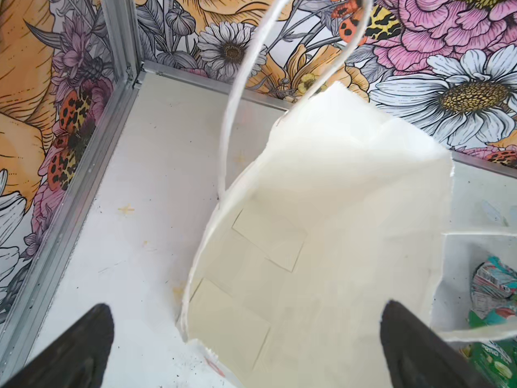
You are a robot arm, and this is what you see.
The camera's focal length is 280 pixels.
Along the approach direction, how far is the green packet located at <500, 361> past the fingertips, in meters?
Roughly 0.142 m ahead of the tips.
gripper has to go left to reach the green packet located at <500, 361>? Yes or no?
no
